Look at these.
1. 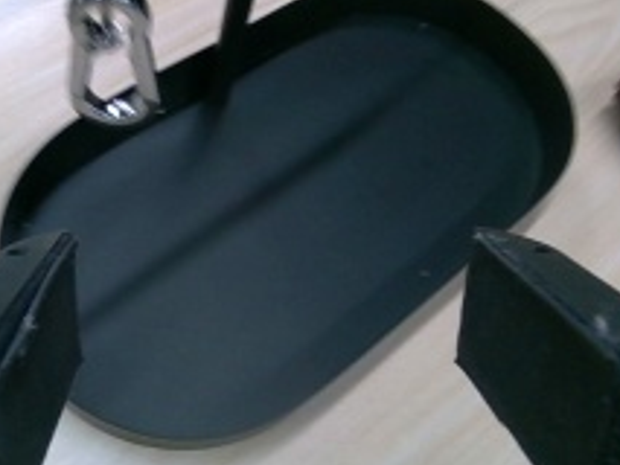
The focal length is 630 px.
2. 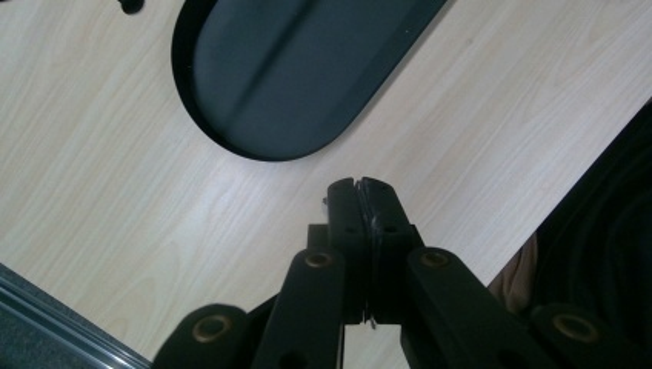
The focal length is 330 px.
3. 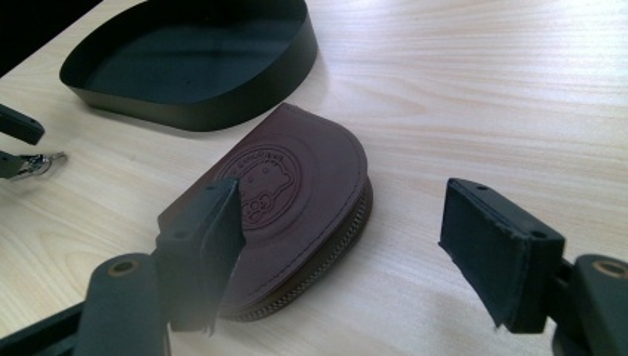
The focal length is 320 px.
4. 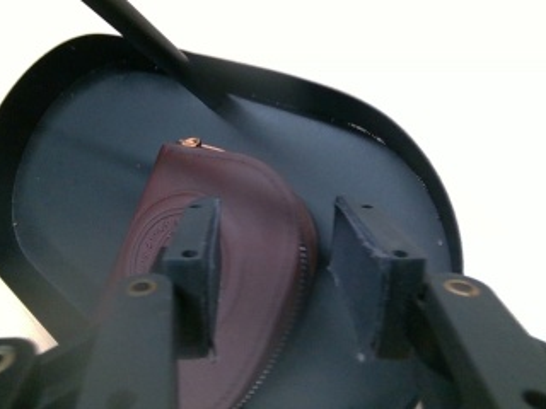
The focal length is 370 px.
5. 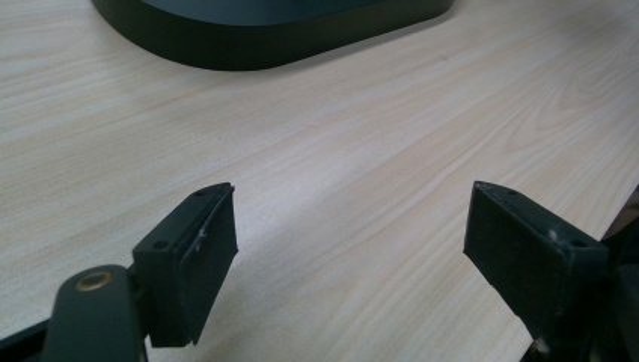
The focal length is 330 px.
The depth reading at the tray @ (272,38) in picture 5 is 17.1cm.
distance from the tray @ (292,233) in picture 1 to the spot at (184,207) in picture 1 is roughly 5.1cm
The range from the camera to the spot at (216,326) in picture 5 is 12.1cm.
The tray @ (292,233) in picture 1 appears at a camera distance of 29.5cm.
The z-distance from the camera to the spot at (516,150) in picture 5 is 20.9cm.
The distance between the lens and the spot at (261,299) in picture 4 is 12.9cm.
